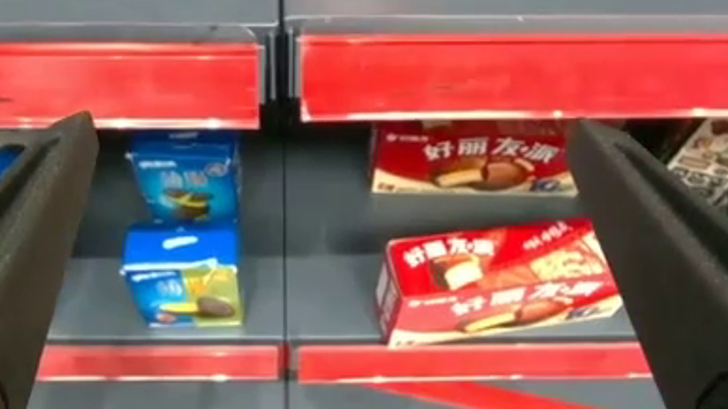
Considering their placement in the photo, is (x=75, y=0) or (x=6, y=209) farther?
(x=75, y=0)

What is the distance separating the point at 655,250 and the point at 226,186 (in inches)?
20.57

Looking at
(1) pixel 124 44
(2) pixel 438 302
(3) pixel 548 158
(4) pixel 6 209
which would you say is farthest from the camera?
(3) pixel 548 158

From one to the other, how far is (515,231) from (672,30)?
31.4 centimetres

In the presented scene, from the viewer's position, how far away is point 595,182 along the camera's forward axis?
0.391ft

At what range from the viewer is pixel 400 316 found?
570mm

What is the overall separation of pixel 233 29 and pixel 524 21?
5.19 inches

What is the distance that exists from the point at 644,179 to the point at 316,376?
58.5cm

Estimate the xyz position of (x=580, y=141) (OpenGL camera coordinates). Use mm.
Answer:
(42, 13, -124)

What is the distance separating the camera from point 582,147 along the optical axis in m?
0.123

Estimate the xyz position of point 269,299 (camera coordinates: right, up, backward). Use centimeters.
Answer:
(-10.2, -10.1, -65.7)

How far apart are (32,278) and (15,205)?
0.012m

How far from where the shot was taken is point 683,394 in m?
0.096

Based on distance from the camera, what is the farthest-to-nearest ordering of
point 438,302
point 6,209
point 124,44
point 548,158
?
point 548,158 > point 438,302 > point 124,44 > point 6,209

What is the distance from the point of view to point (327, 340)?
0.640 meters

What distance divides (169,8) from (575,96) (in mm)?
194

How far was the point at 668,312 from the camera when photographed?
99mm

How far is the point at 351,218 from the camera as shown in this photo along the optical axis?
0.716 m

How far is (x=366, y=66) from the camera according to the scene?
27.8cm

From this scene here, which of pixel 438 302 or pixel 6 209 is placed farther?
pixel 438 302

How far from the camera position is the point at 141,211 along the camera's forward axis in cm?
67.2

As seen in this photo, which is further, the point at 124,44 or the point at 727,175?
the point at 727,175

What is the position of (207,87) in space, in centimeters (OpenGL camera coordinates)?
(-7.1, 5.3, -27.0)
